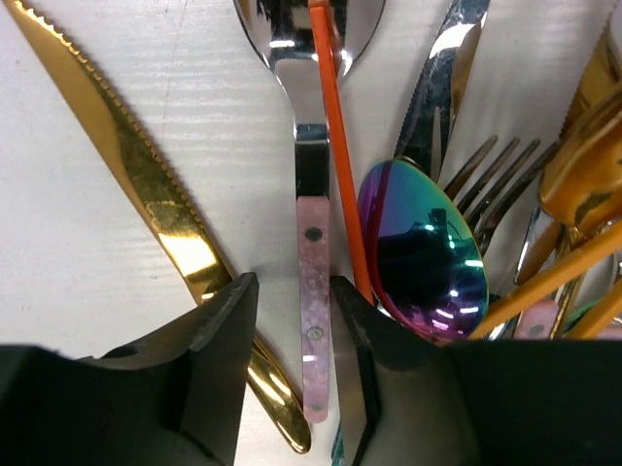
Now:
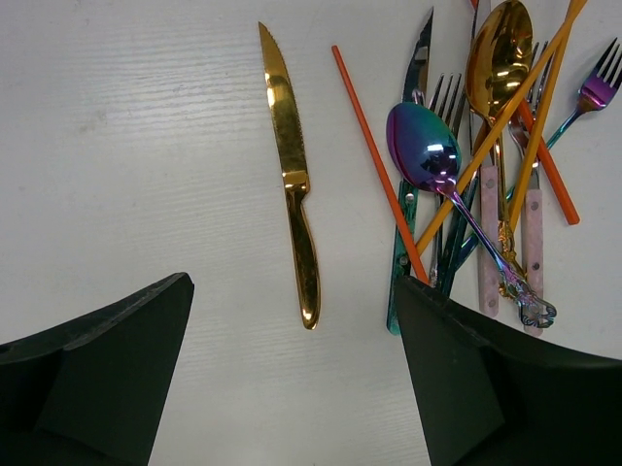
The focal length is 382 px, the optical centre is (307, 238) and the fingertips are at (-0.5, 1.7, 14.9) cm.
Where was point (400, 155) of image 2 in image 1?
[379, 267]
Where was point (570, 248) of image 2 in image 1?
out of view
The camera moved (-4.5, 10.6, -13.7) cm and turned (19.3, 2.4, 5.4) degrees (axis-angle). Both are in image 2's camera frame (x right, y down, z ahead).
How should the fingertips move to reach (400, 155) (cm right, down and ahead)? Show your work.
In image 1: (379, 267)
Lens distortion: small
With the camera's turn undone = (379, 267) rotated by (-19.3, -2.4, -5.4) degrees = (377, 397)
Disparity in y = 397 - 155 = 242 px
Pixels from centre = 397 - 238 = 159 px
Depth = (focal length * move down - pixels from centre * move ahead) / disparity = (382 * 10.6 - 159 * (-13.7)) / 242 = (4049.2 - (-2178.3)) / 242 = 6227.5 / 242 = 25.7 cm
Right of the camera = (x - centre x) * depth / focal length = (400 - 307) * 25.7 / 382 = 6.3 cm
Down from the camera = (y - centre y) * depth / focal length = (155 - 238) * 25.7 / 382 = -5.6 cm
From the fingertips = (right, down, depth) - fingertips = (6.3, -5.6, 25.7) - (-0.5, 1.7, 14.9) = (6.8, -7.3, 10.8) cm
Is that point where the fingertips would close? no
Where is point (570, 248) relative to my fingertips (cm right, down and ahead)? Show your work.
In image 1: out of view, so can't triangulate
Depth by eye ≈ 29.3 cm
Right of the camera ≈ 20.6 cm
Down from the camera ≈ 0.7 cm
From the fingertips = (right, down, depth) - fingertips = (20.6, 0.7, 29.3) - (-0.5, 1.7, 14.9) = (21.1, -1.0, 14.4) cm
Is that point where the fingertips would close? no
